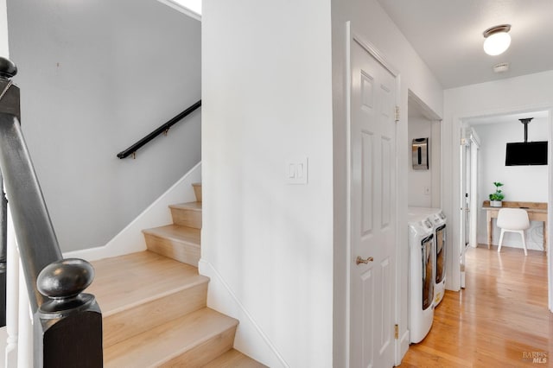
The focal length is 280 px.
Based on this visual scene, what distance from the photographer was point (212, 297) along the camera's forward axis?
182 centimetres

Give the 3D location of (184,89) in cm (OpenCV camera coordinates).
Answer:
(-98, -101, 298)

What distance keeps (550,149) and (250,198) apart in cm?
319

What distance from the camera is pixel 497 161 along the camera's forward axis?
5.73 m

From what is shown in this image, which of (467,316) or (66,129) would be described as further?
(467,316)

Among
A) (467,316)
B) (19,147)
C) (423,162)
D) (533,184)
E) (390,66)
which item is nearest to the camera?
(19,147)

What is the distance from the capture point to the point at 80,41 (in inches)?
85.8

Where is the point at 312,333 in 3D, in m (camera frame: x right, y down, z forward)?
(0.17, 0.71, 1.33)

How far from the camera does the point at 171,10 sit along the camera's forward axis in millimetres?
2842

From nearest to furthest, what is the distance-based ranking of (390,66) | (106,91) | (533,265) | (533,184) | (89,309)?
(89,309) < (390,66) < (106,91) < (533,265) < (533,184)

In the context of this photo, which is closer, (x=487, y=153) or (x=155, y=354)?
(x=155, y=354)

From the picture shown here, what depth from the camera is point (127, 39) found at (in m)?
2.48

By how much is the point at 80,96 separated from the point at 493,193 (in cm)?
710

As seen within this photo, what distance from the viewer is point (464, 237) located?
3734mm

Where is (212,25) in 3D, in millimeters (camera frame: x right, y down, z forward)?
(-417, -1042, 1834)

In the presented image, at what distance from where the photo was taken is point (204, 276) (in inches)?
73.2

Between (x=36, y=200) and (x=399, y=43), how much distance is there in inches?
90.3

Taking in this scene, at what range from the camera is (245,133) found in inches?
64.6

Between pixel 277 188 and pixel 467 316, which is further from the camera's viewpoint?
pixel 467 316

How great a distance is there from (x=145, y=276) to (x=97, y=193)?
0.89 metres

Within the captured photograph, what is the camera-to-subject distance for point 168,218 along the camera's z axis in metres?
2.74

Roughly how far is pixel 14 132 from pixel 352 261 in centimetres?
137

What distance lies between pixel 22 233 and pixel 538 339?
11.4 ft
